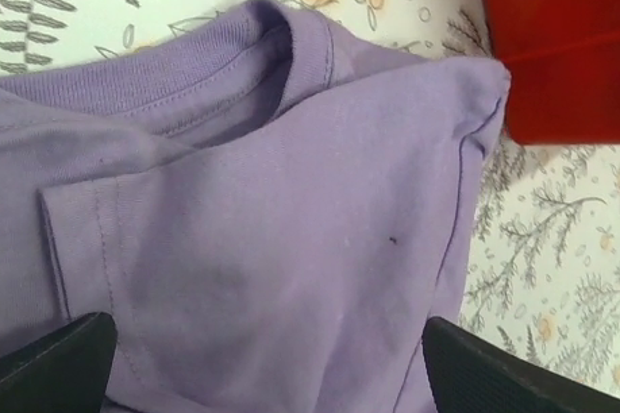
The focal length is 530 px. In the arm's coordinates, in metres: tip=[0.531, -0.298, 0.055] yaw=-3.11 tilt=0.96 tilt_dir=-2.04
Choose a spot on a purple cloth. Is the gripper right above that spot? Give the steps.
Purple cloth: pixel (250, 186)
Where the gripper would land: (235, 318)
Gap right in the picture ≈ 0.002 m
Gap up in the picture ≈ 0.040 m
Picture right, in the arm's axes = (cos(yaw), sin(yaw)) = (cos(-3.11), sin(-3.11)) = (-1.000, -0.032)
Picture up, in the arm's axes = (-sin(yaw), cos(yaw)) = (0.032, -1.000)
Move = gap right · picture right + gap up · picture up = 0.002 · (-1.000, -0.032) + 0.040 · (0.032, -1.000) = (-0.001, -0.040) m
Goal = tip + move = (0.531, -0.298) + (-0.001, -0.040) = (0.530, -0.338) m
Distance to move = √((-0.001)² + (-0.040)²) = 0.040 m
Lined up (within 0.02 m)? 0.040 ≥ 0.02, so no
